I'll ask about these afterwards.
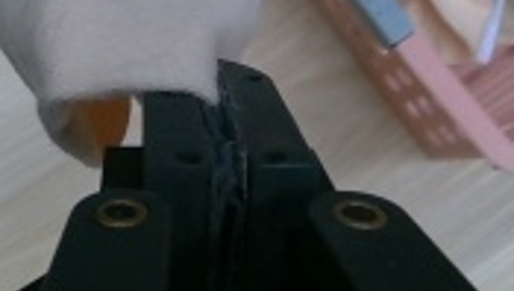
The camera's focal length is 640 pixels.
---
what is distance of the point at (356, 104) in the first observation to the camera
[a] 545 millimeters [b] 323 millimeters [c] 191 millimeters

b

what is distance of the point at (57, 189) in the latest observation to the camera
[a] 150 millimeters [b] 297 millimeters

b

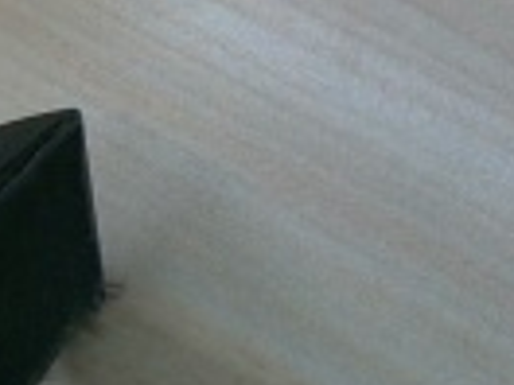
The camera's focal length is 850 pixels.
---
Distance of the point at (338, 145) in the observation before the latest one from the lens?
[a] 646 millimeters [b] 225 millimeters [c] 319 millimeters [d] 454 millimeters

c

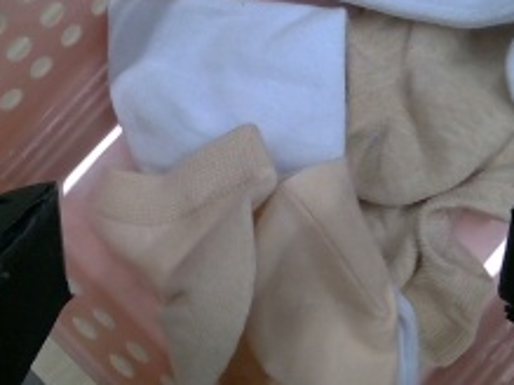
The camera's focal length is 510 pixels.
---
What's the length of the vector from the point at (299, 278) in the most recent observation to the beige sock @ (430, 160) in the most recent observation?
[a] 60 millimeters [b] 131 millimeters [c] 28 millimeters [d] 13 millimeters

a

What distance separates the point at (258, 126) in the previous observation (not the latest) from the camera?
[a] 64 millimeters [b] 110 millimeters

b

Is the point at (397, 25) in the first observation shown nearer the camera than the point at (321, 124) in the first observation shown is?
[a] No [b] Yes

b

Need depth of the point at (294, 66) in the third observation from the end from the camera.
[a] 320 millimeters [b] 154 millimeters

a

